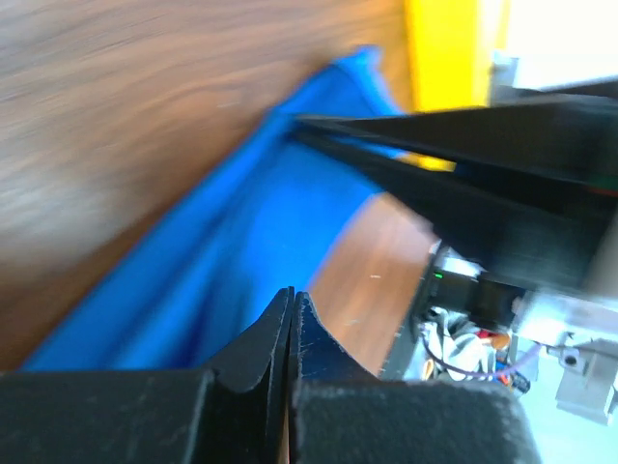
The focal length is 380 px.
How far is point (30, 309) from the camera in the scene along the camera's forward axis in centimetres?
10.0

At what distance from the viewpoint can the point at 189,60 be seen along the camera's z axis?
129 mm

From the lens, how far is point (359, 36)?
24.0 centimetres

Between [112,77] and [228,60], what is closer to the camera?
[112,77]

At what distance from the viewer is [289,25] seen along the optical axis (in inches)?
6.84

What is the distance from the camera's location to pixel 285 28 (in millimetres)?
172

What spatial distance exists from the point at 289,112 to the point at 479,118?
0.296ft

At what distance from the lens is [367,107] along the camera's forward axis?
218 mm

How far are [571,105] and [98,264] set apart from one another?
140mm

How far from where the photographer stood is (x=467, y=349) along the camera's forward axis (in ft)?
2.648

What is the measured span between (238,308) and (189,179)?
0.194ft

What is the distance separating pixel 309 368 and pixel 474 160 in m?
0.086

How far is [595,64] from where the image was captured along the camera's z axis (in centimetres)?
57.4

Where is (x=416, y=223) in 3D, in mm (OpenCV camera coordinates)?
(130, -14, 481)

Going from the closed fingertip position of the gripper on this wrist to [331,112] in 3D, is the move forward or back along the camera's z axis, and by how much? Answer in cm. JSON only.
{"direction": "forward", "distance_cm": 5.1}

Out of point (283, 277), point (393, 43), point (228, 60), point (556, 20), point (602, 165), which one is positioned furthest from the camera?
point (556, 20)

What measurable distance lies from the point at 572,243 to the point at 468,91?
0.278m

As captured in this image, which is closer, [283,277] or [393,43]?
[283,277]

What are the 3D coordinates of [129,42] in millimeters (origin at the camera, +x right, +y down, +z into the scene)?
(-55, -57, 110)

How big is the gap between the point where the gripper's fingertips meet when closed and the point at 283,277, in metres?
0.044

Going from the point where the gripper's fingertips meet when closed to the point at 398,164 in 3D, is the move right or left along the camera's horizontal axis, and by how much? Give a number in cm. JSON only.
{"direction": "right", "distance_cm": 4.0}

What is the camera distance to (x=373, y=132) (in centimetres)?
14.9

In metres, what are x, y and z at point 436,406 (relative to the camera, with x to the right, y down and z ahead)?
(0.010, 0.015, 0.032)

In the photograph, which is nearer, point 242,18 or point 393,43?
point 242,18

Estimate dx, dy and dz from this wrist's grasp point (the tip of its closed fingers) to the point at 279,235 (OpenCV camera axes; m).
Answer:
(-0.009, -0.024, 0.035)

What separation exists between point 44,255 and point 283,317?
0.067 meters

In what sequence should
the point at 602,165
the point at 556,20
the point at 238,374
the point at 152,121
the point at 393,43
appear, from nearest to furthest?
the point at 238,374 → the point at 602,165 → the point at 152,121 → the point at 393,43 → the point at 556,20
